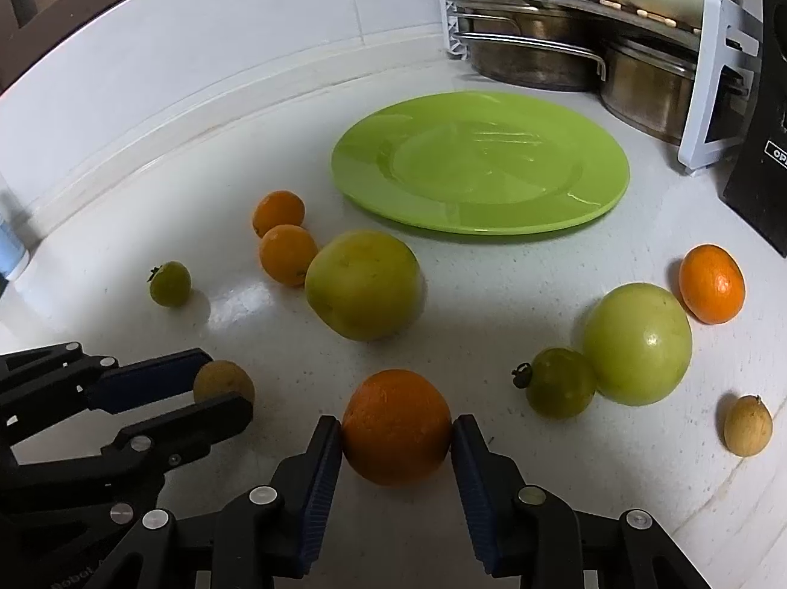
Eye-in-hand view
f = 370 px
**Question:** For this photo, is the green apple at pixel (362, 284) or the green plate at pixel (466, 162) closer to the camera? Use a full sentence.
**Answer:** Looking at the green apple at pixel (362, 284) and the green plate at pixel (466, 162), the camera sits closer to the green apple.

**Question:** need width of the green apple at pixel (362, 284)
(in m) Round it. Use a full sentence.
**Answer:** Side to side, the width of the green apple at pixel (362, 284) is about 0.05 metres.

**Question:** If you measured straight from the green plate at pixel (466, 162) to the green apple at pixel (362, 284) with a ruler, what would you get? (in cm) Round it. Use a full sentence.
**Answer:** In the real scene, the green plate at pixel (466, 162) and the green apple at pixel (362, 284) are separated by 16 centimetres, point to point.

